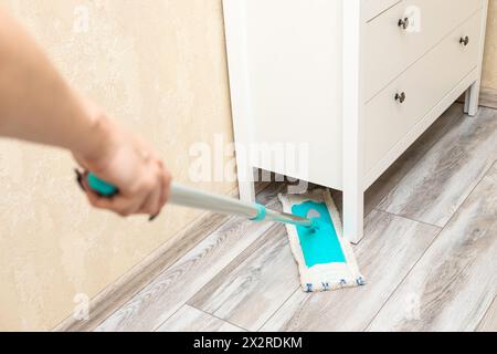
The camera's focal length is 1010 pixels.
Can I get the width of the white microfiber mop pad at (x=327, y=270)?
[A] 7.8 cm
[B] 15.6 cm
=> [B] 15.6 cm
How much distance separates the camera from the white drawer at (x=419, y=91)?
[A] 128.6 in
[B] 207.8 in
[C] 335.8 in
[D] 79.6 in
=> [A] 128.6 in
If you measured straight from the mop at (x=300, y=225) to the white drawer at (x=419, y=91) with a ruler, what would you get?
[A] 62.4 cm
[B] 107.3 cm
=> [A] 62.4 cm
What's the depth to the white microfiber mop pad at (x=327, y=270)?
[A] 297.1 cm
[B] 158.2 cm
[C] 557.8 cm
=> [A] 297.1 cm
